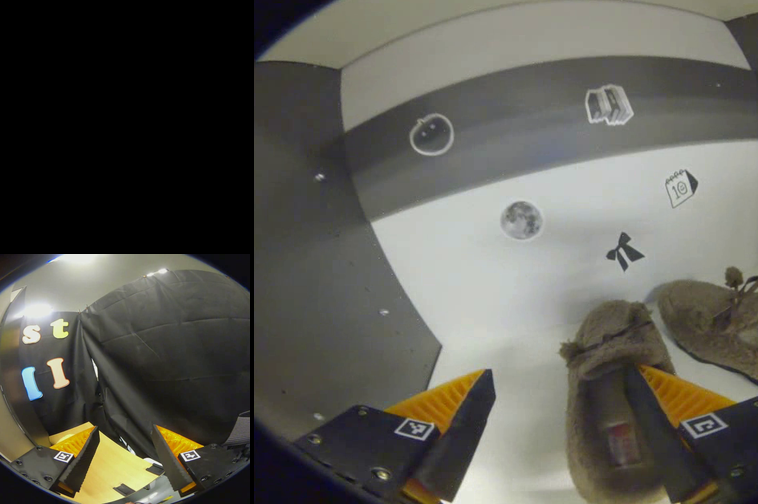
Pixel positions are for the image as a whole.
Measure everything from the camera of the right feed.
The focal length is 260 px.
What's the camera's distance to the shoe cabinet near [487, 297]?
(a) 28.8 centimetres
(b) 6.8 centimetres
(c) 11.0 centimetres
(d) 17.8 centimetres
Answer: (a) 28.8 centimetres
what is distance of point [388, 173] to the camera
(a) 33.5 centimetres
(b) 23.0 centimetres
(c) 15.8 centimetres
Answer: (b) 23.0 centimetres
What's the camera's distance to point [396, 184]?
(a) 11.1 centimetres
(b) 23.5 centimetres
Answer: (b) 23.5 centimetres
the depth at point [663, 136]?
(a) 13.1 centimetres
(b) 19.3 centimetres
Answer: (b) 19.3 centimetres
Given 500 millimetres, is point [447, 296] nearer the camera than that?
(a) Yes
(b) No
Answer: (a) Yes
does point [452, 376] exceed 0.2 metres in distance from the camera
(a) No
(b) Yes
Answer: (b) Yes
